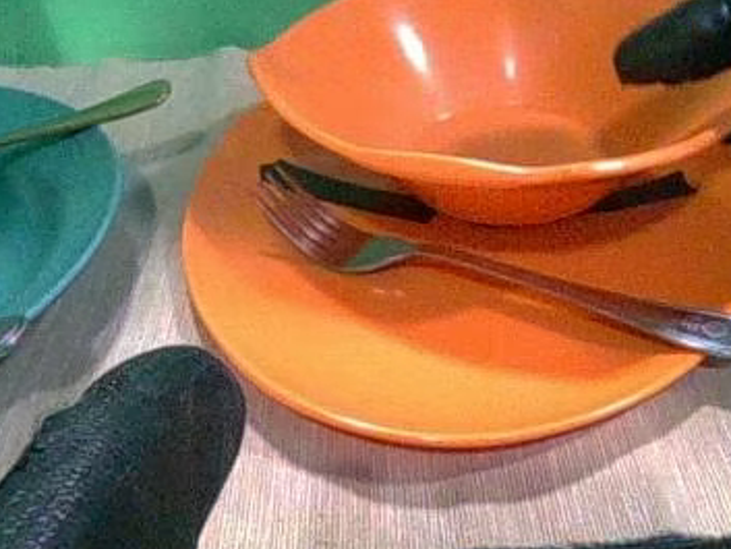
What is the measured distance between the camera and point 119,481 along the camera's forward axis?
7.1cm

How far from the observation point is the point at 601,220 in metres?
0.316

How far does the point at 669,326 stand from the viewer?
0.851 feet

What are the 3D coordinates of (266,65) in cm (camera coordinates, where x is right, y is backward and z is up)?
(-3.6, -31.8, 7.7)

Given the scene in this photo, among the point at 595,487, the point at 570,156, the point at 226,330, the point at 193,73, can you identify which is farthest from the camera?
the point at 193,73

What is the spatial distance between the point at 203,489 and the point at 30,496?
0.026 meters

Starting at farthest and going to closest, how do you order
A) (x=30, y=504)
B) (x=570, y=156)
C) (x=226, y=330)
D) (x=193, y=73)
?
(x=193, y=73) → (x=570, y=156) → (x=226, y=330) → (x=30, y=504)

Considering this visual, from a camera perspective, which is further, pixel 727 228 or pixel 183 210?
pixel 183 210

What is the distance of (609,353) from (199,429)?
19.9 centimetres

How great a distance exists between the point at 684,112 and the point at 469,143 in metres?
0.091

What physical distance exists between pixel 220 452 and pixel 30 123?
0.313 metres

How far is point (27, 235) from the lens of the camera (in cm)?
33.0

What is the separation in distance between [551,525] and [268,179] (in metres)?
0.186

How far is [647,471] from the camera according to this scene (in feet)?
0.779

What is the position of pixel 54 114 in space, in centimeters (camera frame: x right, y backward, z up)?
(-13.1, -37.0, 6.7)

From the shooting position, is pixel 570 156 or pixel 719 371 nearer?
pixel 719 371

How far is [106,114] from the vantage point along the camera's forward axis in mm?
346

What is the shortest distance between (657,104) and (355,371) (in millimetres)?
177

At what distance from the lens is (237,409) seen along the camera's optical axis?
0.104m

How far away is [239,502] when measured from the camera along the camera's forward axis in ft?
0.800

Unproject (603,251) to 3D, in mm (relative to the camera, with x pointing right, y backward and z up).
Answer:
(87, -301, 8)

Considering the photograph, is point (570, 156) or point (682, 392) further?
point (570, 156)

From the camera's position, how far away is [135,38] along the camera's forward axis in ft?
1.624
